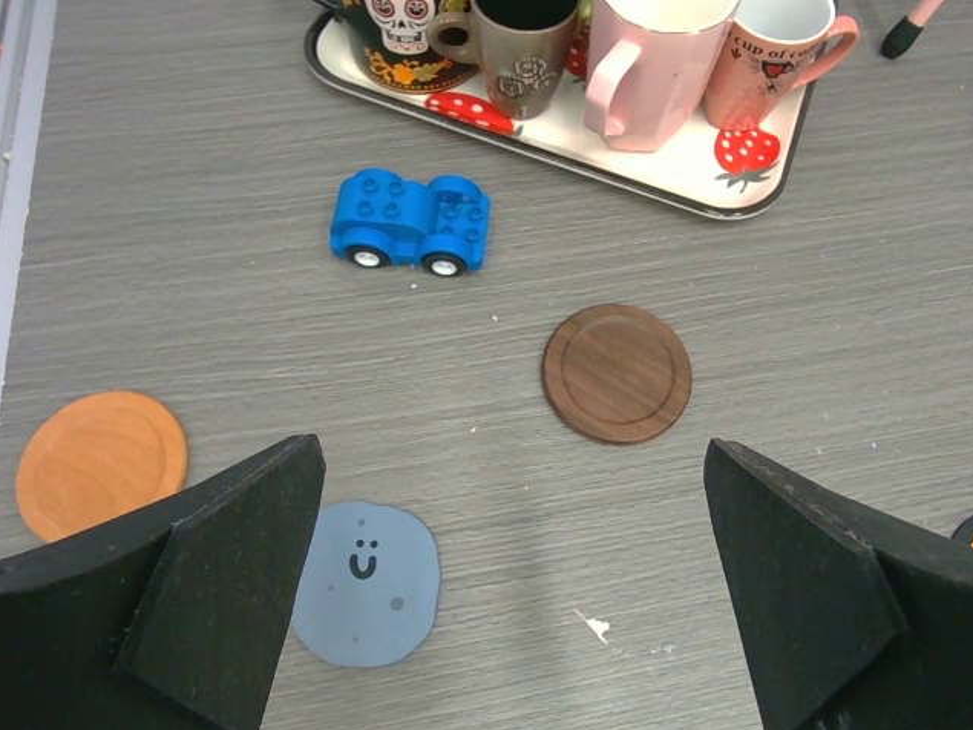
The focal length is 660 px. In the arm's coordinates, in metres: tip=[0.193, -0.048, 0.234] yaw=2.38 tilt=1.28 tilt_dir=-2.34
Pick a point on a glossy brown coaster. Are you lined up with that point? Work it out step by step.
Glossy brown coaster: pixel (616, 364)
Spot straight below the gripper: (500, 570)
Error right in the image ≈ 0.068 m
Error up in the image ≈ 0.120 m
Image right, in the arm's axes = (cos(yaw), sin(yaw)) = (cos(2.38), sin(2.38)) = (-0.724, 0.690)
Image up, in the arm's axes = (-sin(yaw), cos(yaw)) = (-0.690, -0.724)
Move = error right × image right + error up × image up = 0.068 × (-0.724, 0.690) + 0.120 × (-0.690, -0.724) = (-0.132, -0.040) m
Target = tip + move = (0.193, -0.048) + (-0.132, -0.040) = (0.061, -0.088) m
Distance to move = √((-0.132)² + (-0.040)²) = 0.138 m
Lined up (within 0.02 m)? 0.138 ≥ 0.02, so no
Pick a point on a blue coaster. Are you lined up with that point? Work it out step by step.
Blue coaster: pixel (368, 583)
Spot straight below the gripper: (500, 570)
Error right in the image ≈ -0.069 m
Error up in the image ≈ -0.007 m
Image right, in the arm's axes = (cos(yaw), sin(yaw)) = (cos(2.38), sin(2.38)) = (-0.724, 0.690)
Image up, in the arm's axes = (-sin(yaw), cos(yaw)) = (-0.690, -0.724)
Move = error right × image right + error up × image up = -0.069 × (-0.724, 0.690) + (-0.007) × (-0.690, -0.724) = (0.055, -0.043) m
Target = tip + move = (0.193, -0.048) + (0.055, -0.043) = (0.248, -0.091) m
Distance to move = √(0.055² + (-0.043)²) = 0.070 m
Lined up (within 0.02 m)? 0.070 ≥ 0.02, so no
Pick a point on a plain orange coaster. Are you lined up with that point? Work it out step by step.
Plain orange coaster: pixel (106, 456)
Spot straight below the gripper: (500, 570)
Error right in the image ≈ -0.220 m
Error up in the image ≈ 0.058 m
Image right, in the arm's axes = (cos(yaw), sin(yaw)) = (cos(2.38), sin(2.38)) = (-0.724, 0.690)
Image up, in the arm's axes = (-sin(yaw), cos(yaw)) = (-0.690, -0.724)
Move = error right × image right + error up × image up = -0.220 × (-0.724, 0.690) + 0.058 × (-0.690, -0.724) = (0.119, -0.194) m
Target = tip + move = (0.193, -0.048) + (0.119, -0.194) = (0.312, -0.242) m
Distance to move = √(0.119² + (-0.194)²) = 0.228 m
Lined up (within 0.02 m)? 0.228 ≥ 0.02, so no
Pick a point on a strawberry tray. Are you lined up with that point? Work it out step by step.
Strawberry tray: pixel (688, 175)
Spot straight below the gripper: (500, 570)
Error right in the image ≈ 0.126 m
Error up in the image ≈ 0.262 m
Image right, in the arm's axes = (cos(yaw), sin(yaw)) = (cos(2.38), sin(2.38)) = (-0.724, 0.690)
Image up, in the arm's axes = (-sin(yaw), cos(yaw)) = (-0.690, -0.724)
Move = error right × image right + error up × image up = 0.126 × (-0.724, 0.690) + 0.262 × (-0.690, -0.724) = (-0.272, -0.103) m
Target = tip + move = (0.193, -0.048) + (-0.272, -0.103) = (-0.079, -0.151) m
Distance to move = √((-0.272)² + (-0.103)²) = 0.291 m
Lined up (within 0.02 m)? 0.291 ≥ 0.02, so no
